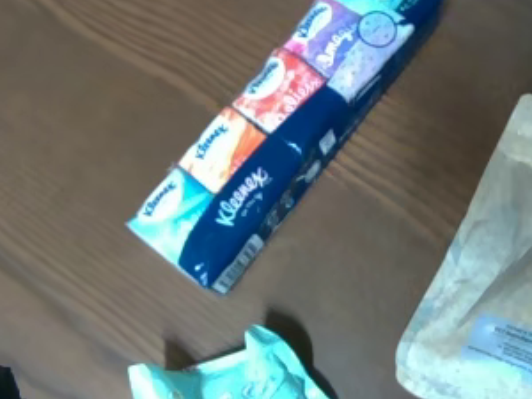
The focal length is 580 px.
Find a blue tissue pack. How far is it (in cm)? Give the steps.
Pixel: (265, 149)
Endpoints: (251, 82), (336, 150)
Size in the image = sqrt((336 - 251)^2 + (150 - 82)^2) = 109 px
Physical size: about 7.7 cm
Depth = focal length * physical size / size in the image = 580 * 7.7 / 109 = 41.0 cm
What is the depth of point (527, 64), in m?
0.444
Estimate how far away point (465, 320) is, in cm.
37.7
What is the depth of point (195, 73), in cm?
47.0
